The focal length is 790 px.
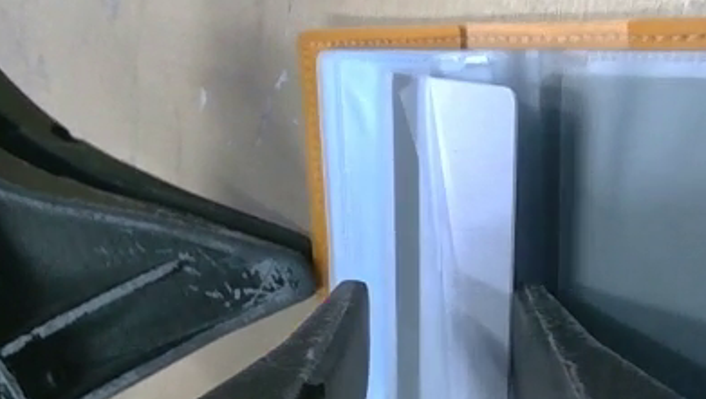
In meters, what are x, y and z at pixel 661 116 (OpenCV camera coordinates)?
(0.049, -0.013, 0.121)

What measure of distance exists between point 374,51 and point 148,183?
0.263 feet

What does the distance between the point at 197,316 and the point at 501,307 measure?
0.100 meters

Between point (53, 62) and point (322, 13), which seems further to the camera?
point (53, 62)

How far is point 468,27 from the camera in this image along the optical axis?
0.168 m

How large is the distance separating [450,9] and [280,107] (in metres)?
0.080

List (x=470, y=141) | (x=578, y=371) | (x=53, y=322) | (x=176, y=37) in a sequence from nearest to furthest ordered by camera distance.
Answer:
(x=578, y=371)
(x=470, y=141)
(x=53, y=322)
(x=176, y=37)

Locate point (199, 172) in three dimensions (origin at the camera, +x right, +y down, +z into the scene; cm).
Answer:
(-5.4, -1.0, 29.2)

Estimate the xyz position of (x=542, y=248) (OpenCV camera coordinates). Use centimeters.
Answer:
(3.6, 0.9, 14.5)

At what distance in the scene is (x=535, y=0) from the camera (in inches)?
5.95

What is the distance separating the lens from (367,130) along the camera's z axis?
180 mm

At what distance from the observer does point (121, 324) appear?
8.54 inches

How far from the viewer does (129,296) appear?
0.214m

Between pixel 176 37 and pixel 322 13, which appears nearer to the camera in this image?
pixel 322 13

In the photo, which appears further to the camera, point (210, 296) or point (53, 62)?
point (53, 62)

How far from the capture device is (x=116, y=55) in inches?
13.49

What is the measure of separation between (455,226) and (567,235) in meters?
0.024

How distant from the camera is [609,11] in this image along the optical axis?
137 millimetres

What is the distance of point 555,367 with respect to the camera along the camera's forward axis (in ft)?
0.318

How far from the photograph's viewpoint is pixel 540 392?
107 mm

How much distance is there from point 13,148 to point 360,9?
101 millimetres

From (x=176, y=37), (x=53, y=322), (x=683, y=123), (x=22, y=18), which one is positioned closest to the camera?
(x=683, y=123)

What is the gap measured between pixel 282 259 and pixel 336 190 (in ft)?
0.096
